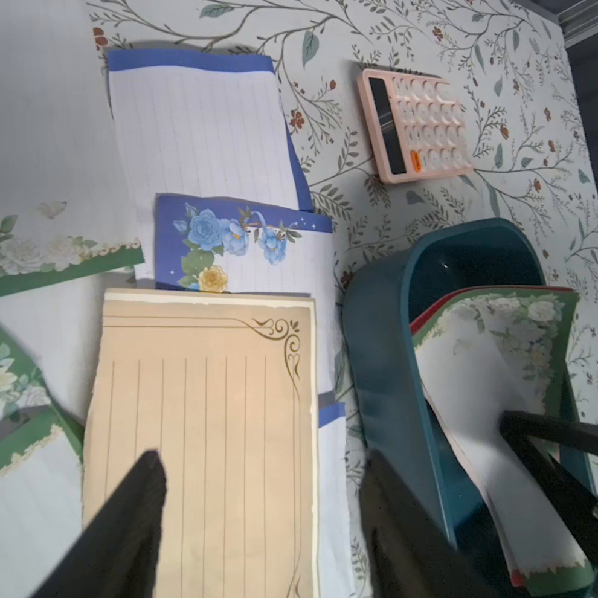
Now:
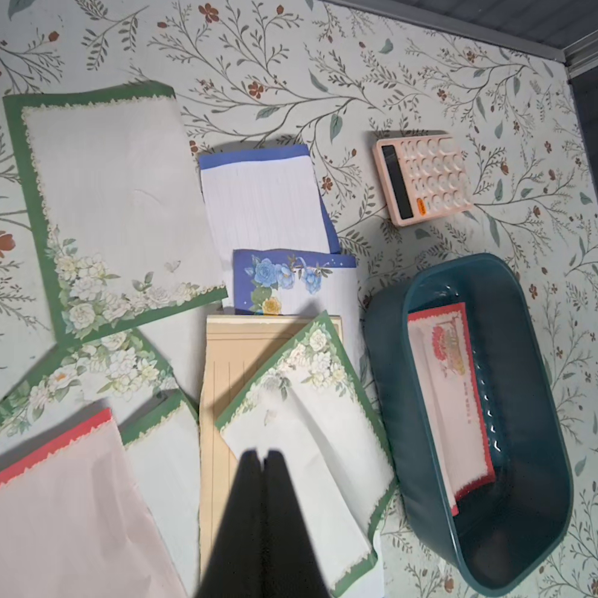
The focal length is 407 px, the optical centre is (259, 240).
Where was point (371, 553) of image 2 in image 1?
out of view
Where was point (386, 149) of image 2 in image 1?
[374, 83]
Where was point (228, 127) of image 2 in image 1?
[157, 19]
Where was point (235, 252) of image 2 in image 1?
[160, 197]
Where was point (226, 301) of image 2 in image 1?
[142, 269]
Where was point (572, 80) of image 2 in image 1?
[568, 48]
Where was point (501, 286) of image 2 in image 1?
[517, 262]
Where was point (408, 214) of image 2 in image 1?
[399, 169]
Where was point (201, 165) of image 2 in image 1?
[110, 65]
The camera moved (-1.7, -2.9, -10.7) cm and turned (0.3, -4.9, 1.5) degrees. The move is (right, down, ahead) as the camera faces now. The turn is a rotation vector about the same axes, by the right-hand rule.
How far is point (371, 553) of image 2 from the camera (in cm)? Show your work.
In image 1: out of view, so can't triangulate
Depth by eye ≈ 32.8 cm
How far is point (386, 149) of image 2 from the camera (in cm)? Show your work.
In image 1: (374, 83)
Lens distortion: small, but non-square pixels can throw off triangulation
Depth by eye ≈ 41.6 cm
